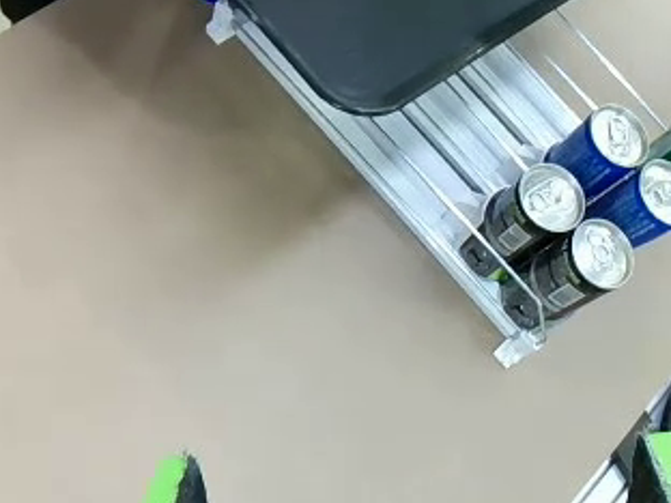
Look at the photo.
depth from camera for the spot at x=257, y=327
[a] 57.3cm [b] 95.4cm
a
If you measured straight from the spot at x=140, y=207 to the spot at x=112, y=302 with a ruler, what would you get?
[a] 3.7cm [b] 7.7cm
b
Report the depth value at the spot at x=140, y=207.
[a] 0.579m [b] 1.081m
a
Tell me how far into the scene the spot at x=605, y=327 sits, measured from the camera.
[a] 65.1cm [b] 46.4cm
a
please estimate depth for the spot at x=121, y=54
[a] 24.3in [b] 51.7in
a
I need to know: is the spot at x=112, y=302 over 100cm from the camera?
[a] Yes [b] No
b
